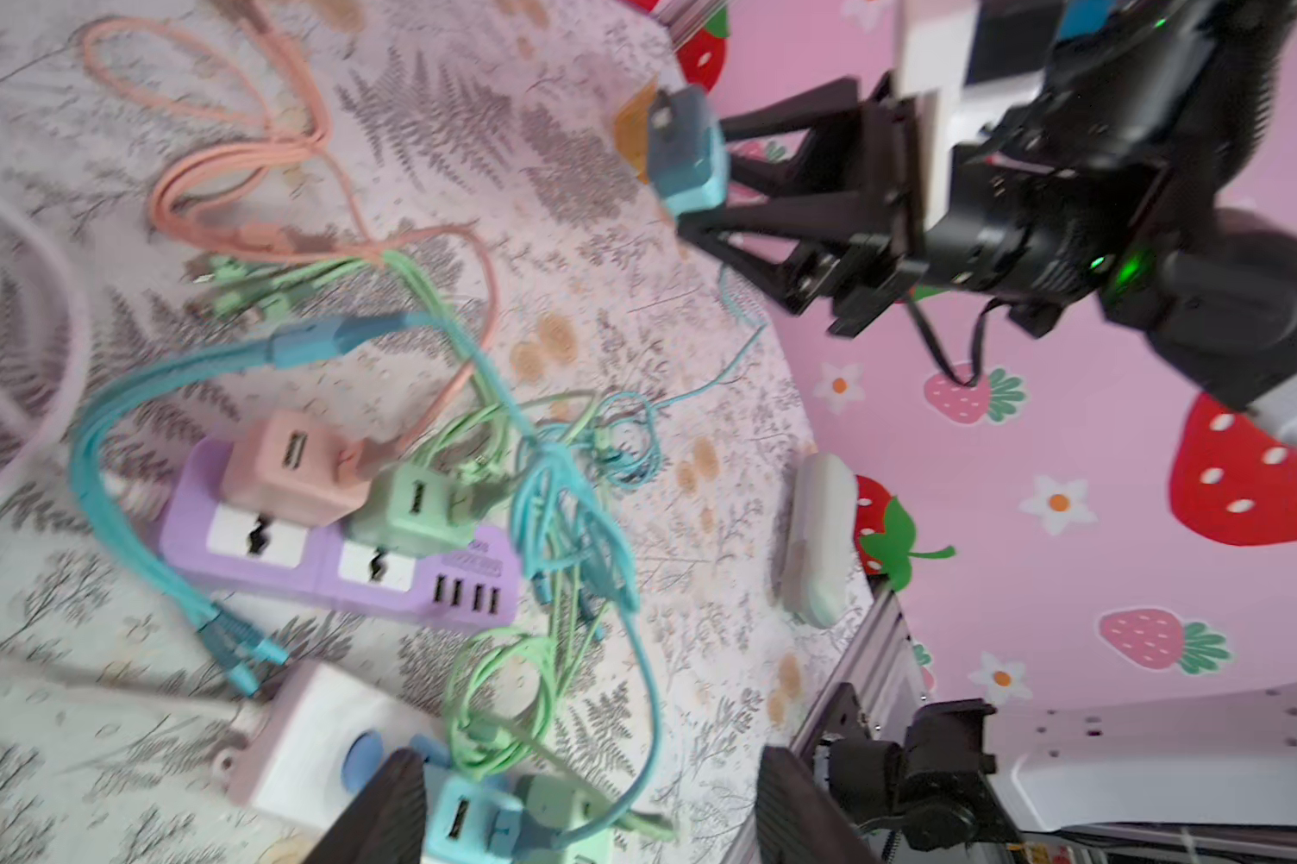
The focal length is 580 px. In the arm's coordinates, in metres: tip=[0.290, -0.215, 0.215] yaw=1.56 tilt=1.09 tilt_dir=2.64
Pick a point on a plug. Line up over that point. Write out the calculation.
Plug: pixel (294, 462)
Spot straight below the gripper: (261, 762)
Offset right in the image: about -0.023 m, ignoring height (the point only appears right of the landing spot because of the viewpoint)
Offset up in the image: about 0.088 m
Image right, in the arm's axes = (cos(yaw), sin(yaw)) = (cos(1.56), sin(1.56)) = (0.011, 1.000)
Image up, in the arm's axes = (-sin(yaw), cos(yaw)) = (-1.000, 0.011)
Move = offset right * image right + offset up * image up = -0.023 * (0.011, 1.000) + 0.088 * (-1.000, 0.011) = (-0.088, -0.022) m
Goal = tip + move = (0.290, -0.215) + (-0.088, -0.022) = (0.202, -0.237) m
Distance to move = sqrt((-0.088)^2 + (-0.022)^2) = 0.091 m
Already lined up (within 0.02 m)? 0.091 >= 0.02, so no
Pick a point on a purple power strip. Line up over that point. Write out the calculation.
Purple power strip: pixel (449, 591)
Spot straight below the gripper: (261, 762)
Offset right in the image: about 0.068 m
Offset up in the image: about 0.067 m
Image right, in the arm's axes = (cos(yaw), sin(yaw)) = (cos(1.56), sin(1.56)) = (0.011, 1.000)
Image up, in the arm's axes = (-sin(yaw), cos(yaw)) = (-1.000, 0.011)
Move = offset right * image right + offset up * image up = 0.068 * (0.011, 1.000) + 0.067 * (-1.000, 0.011) = (-0.066, 0.069) m
Goal = tip + move = (0.290, -0.215) + (-0.066, 0.069) = (0.224, -0.146) m
Distance to move = sqrt((-0.066)^2 + 0.069^2) = 0.095 m
Already lined up (within 0.02 m)? 0.095 >= 0.02, so no
